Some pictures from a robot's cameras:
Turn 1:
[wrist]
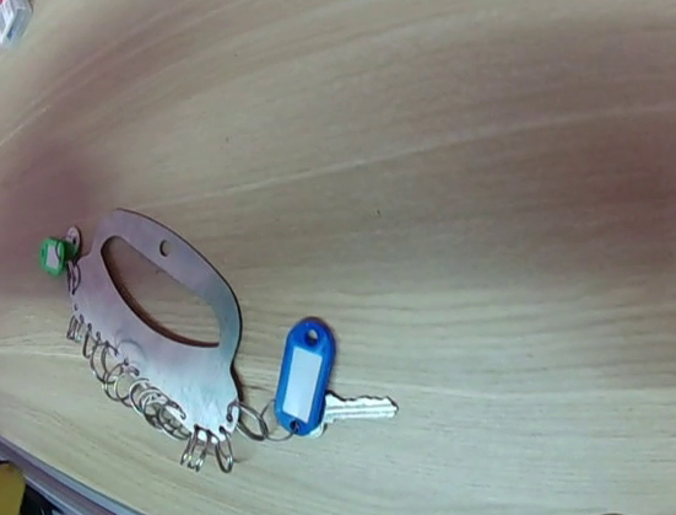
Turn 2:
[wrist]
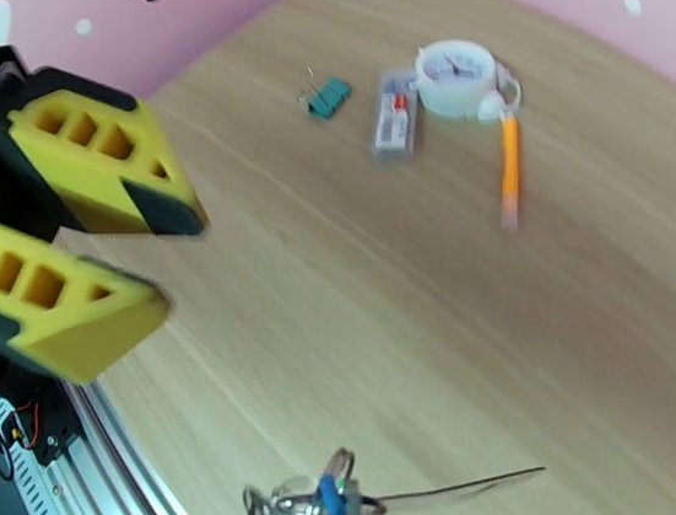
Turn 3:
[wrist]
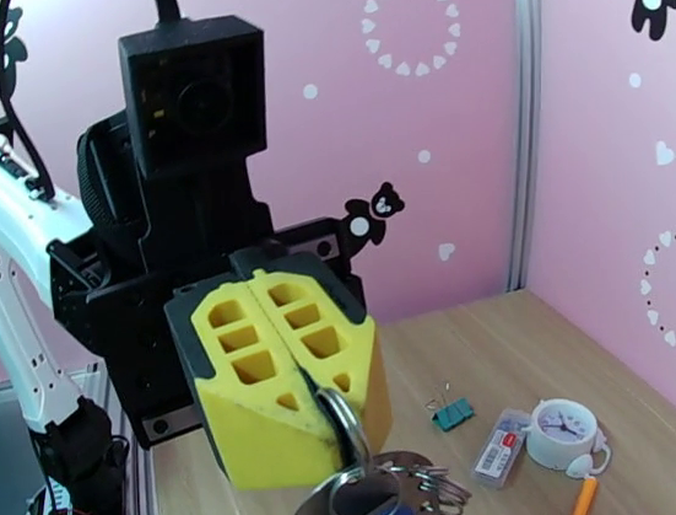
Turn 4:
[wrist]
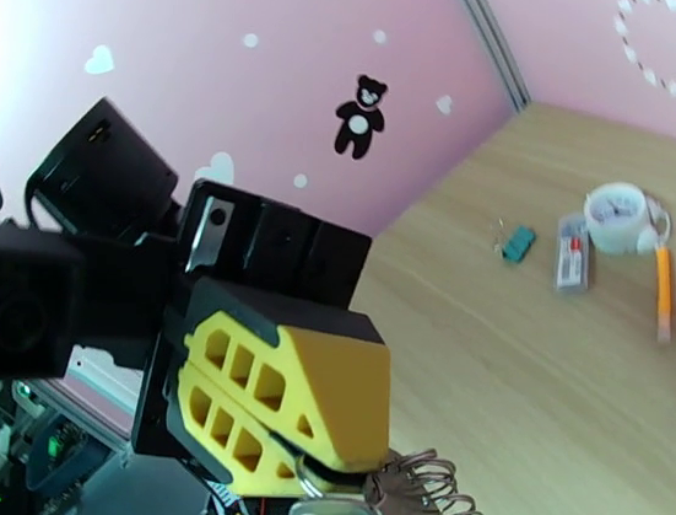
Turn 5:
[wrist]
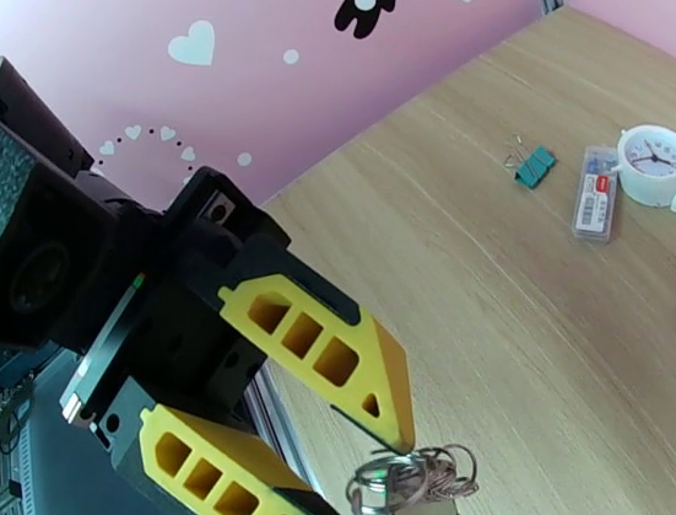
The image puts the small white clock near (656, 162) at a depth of 46.7 cm.
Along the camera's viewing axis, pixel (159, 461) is 12.9 cm out.
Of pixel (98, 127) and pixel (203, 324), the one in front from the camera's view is pixel (203, 324).
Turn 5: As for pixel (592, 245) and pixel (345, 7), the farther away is pixel (345, 7).
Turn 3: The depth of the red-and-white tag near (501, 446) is 56.4 cm.
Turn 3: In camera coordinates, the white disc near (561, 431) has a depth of 55.6 cm.
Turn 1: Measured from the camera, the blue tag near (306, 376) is 19.9 cm away.
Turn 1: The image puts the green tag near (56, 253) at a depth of 30.1 cm.
